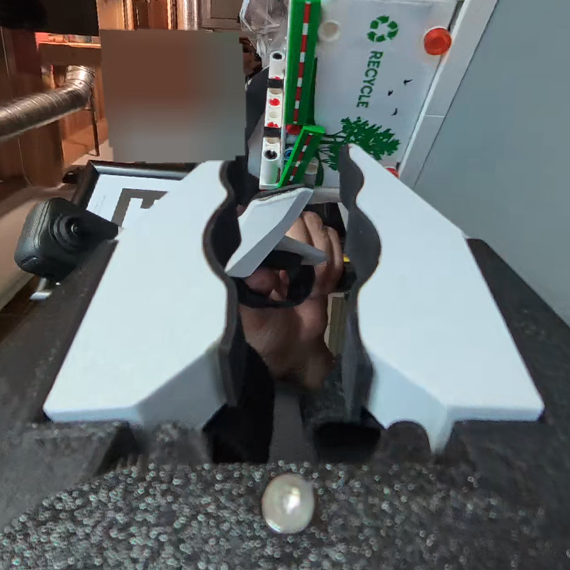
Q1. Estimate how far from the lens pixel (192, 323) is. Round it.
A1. 8 centimetres

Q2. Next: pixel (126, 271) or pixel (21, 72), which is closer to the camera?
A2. pixel (126, 271)

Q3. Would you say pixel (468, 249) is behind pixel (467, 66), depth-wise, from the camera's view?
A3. no

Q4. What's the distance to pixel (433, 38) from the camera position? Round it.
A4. 12 centimetres

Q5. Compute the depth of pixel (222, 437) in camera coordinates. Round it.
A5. 28 centimetres

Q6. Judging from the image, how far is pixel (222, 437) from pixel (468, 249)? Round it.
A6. 22 centimetres

